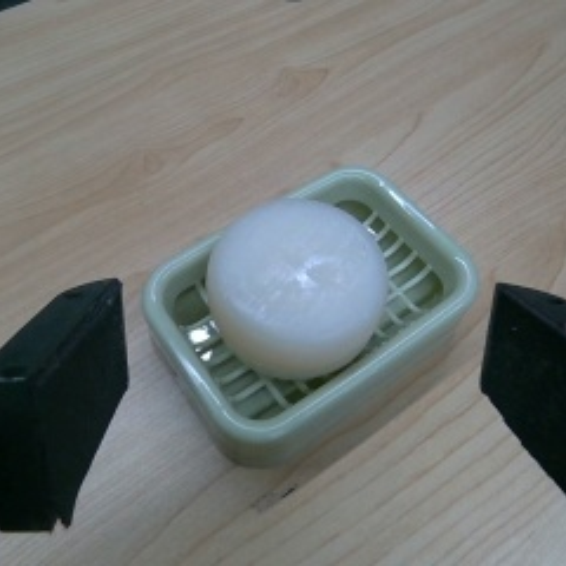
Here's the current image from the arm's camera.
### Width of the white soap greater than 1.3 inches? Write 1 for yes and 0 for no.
1

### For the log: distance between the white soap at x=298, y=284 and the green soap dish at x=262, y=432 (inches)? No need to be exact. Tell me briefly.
About 2 inches apart.

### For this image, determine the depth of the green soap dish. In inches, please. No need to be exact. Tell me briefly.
Estimated at 7 inches.

